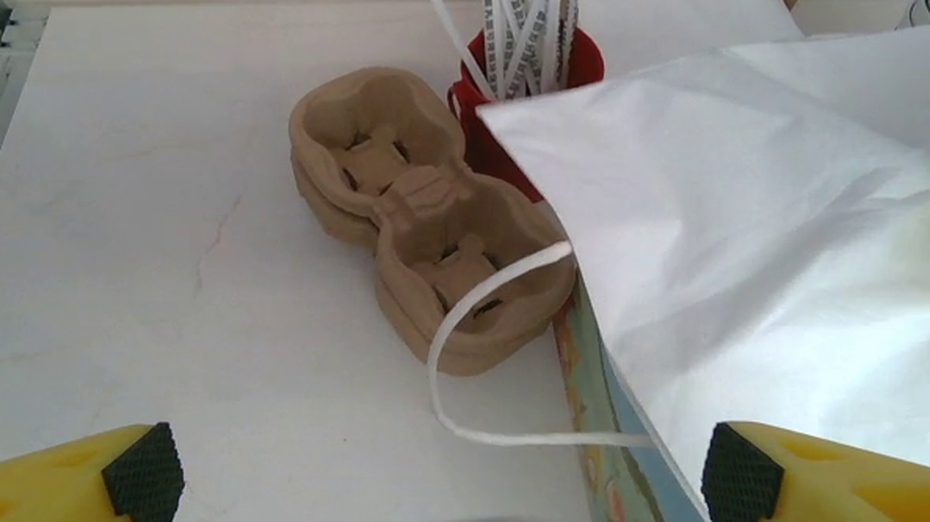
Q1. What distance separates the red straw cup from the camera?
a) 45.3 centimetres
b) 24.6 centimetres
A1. a

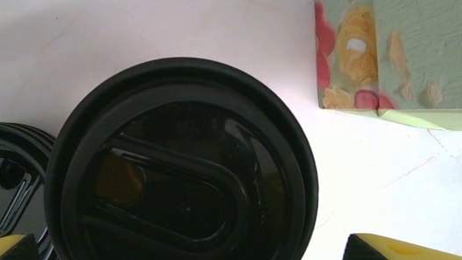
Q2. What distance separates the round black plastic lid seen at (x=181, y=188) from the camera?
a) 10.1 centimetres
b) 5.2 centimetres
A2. a

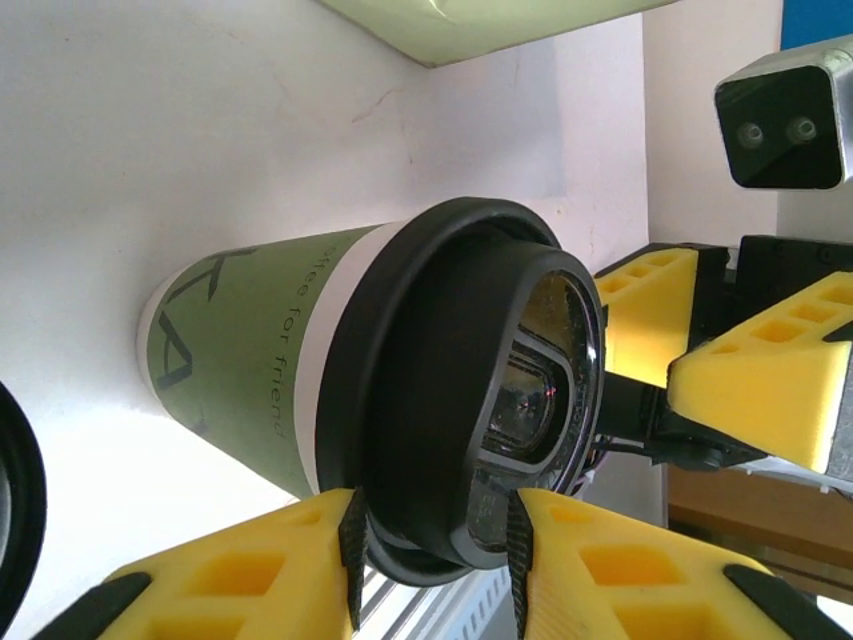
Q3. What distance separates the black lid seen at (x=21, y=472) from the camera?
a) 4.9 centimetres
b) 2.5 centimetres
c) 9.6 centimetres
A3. c

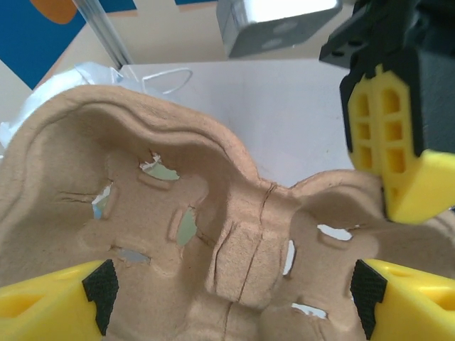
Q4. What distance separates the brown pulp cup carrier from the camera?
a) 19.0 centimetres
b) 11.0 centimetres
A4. b

